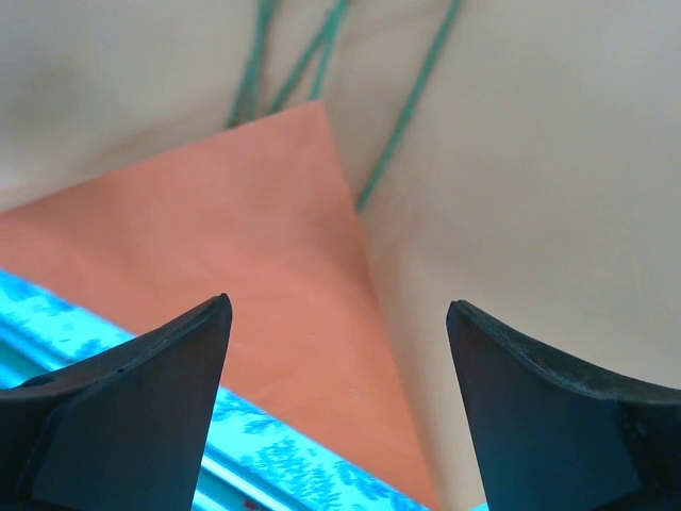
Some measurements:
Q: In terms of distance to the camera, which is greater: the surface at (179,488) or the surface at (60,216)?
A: the surface at (60,216)
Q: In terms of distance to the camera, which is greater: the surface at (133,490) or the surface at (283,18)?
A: the surface at (283,18)
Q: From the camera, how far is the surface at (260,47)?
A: roughly 24.4 cm
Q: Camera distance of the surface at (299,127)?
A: roughly 24.6 cm
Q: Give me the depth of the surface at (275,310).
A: roughly 25.9 cm
